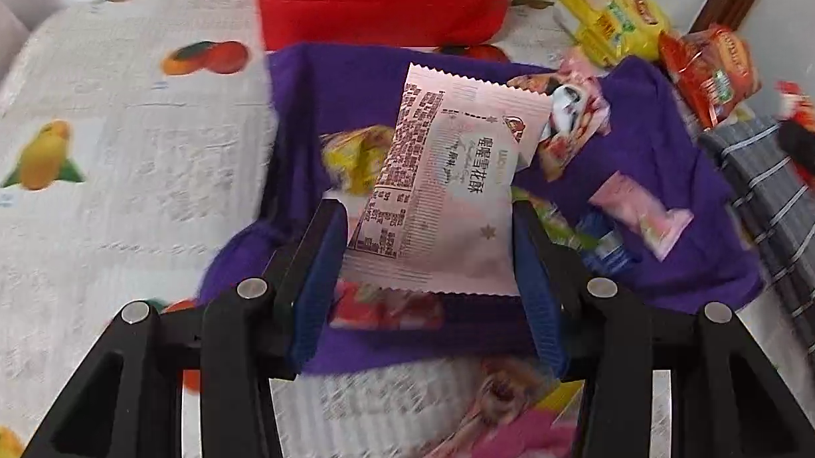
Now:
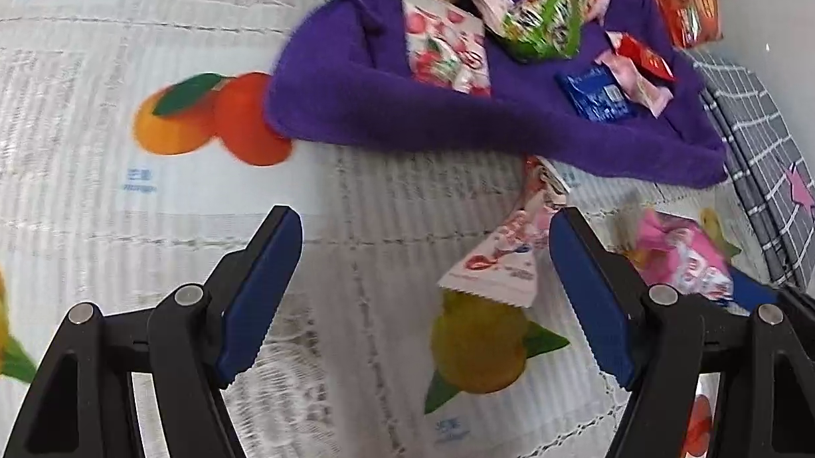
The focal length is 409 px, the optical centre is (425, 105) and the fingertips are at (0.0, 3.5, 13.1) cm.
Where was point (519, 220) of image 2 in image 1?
[446, 450]
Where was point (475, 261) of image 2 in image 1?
out of view
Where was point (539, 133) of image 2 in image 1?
[497, 339]
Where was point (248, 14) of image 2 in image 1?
[185, 229]
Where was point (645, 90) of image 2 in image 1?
[650, 228]
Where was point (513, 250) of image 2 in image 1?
out of view
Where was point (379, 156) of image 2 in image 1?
[314, 377]
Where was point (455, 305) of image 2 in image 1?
out of view
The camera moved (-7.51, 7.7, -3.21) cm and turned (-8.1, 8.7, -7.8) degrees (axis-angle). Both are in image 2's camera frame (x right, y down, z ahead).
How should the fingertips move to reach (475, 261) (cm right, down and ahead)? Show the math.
Same point in image 1: out of view, so can't triangulate
Estimated depth ≈ 16.4 cm
Right of the camera ≈ 2.1 cm
Down from the camera ≈ 6.6 cm
Offset = (right, down, depth) − fingertips = (2.1, 6.6, 16.4) − (0.0, 3.5, 13.1) = (2.1, 3.1, 3.3) cm
Between the fingers? no
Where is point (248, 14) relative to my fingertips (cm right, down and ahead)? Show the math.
Same point in image 1: (185, 229)
Lens distortion: too large to triangulate
Estimated depth ≈ 21.9 cm
Right of the camera ≈ -10.3 cm
Down from the camera ≈ -5.3 cm
Offset = (right, down, depth) − fingertips = (-10.3, -5.3, 21.9) − (0.0, 3.5, 13.1) = (-10.3, -8.8, 8.8) cm
Between the fingers? no
